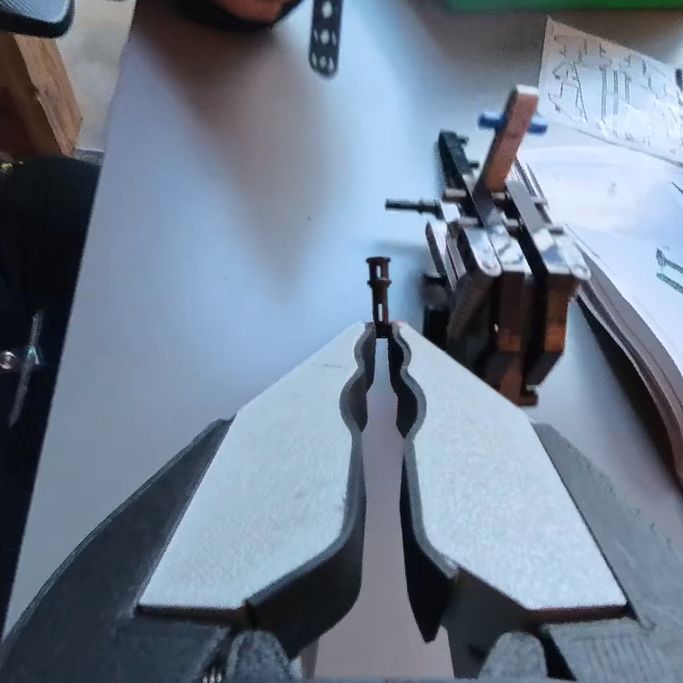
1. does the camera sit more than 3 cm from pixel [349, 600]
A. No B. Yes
B
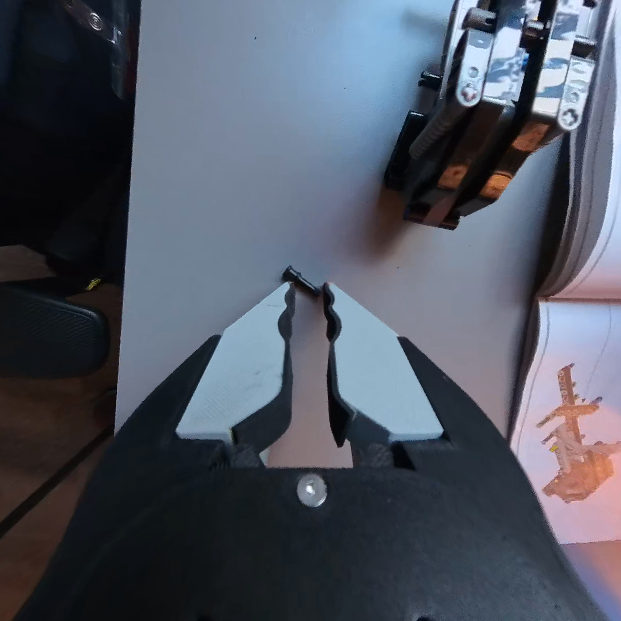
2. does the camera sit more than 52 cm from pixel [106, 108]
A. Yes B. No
B
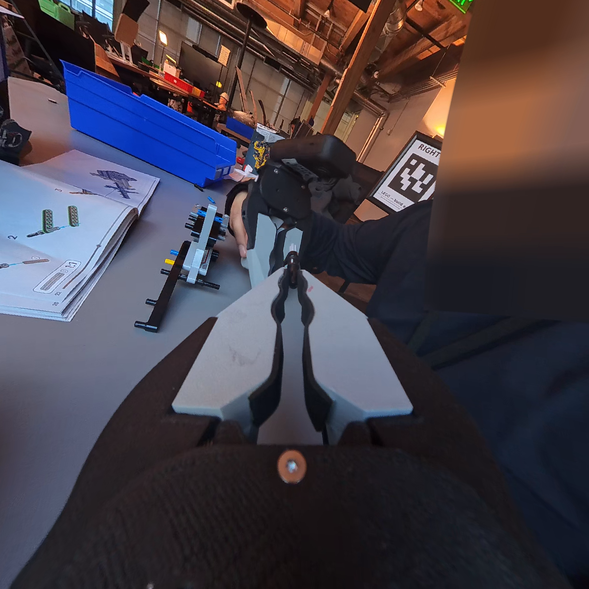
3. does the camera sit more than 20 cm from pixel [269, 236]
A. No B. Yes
B
